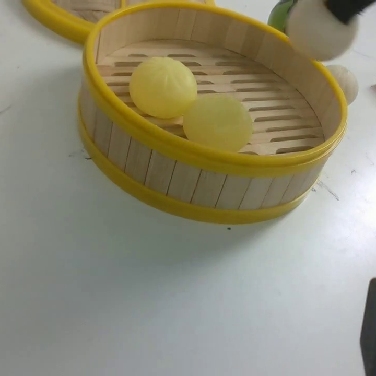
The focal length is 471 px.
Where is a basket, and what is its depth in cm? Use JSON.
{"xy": [174, 141], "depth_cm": 31.2}
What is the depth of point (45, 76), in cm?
42.5
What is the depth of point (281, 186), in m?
0.35
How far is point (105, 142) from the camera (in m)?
0.35
